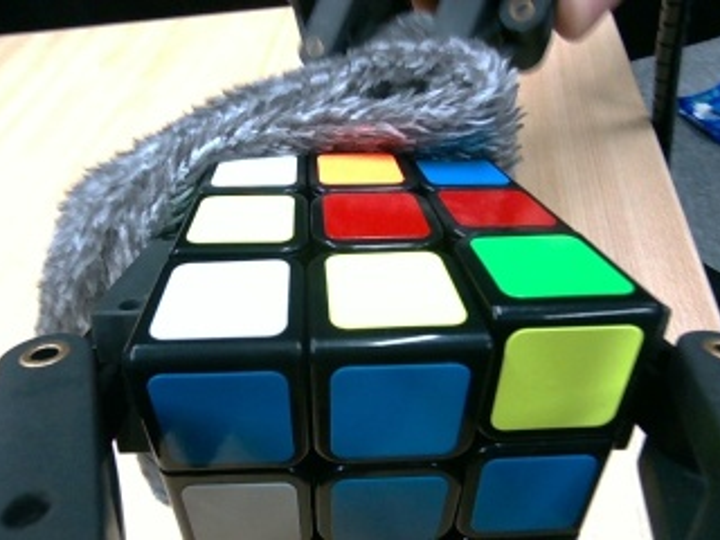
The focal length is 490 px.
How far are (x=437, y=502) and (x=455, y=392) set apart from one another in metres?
0.025

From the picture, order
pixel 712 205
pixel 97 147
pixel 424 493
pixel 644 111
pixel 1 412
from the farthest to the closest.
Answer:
pixel 712 205, pixel 97 147, pixel 644 111, pixel 424 493, pixel 1 412

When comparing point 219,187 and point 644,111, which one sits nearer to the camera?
point 219,187

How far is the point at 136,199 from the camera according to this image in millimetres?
95

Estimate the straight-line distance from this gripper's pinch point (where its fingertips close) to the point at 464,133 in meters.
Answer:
0.040

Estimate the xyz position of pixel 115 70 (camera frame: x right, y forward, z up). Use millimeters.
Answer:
(-209, 402, 171)

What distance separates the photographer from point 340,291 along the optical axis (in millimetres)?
70

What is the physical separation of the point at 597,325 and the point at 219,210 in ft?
0.205

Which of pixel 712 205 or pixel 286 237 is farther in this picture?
pixel 712 205

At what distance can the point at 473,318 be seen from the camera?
6.7 centimetres

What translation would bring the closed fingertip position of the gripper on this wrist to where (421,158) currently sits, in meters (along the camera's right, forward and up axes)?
(0.013, 0.008, 0.029)

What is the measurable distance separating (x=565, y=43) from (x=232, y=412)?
367mm

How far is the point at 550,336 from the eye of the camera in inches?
2.60

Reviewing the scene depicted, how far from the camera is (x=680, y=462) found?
7.0 centimetres

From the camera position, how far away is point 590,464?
78 millimetres

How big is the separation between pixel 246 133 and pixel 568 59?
0.307m

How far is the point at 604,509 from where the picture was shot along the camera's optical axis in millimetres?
171

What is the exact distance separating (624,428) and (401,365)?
3.7 cm

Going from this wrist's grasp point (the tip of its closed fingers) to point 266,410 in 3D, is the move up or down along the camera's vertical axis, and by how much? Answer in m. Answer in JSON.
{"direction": "down", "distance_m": 0.017}

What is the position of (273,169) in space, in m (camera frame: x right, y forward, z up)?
(-0.018, 0.098, 0.020)

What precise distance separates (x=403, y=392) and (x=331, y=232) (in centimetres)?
2.9

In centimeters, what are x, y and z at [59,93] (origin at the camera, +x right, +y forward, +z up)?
(-25.3, 39.1, 14.9)

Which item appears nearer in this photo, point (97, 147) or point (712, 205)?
point (97, 147)

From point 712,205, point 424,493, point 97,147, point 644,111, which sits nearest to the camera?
point 424,493

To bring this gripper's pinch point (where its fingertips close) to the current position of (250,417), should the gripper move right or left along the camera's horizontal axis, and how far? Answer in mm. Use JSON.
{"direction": "left", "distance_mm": 17}

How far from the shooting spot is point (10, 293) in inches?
10.26

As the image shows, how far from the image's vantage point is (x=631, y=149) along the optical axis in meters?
0.277
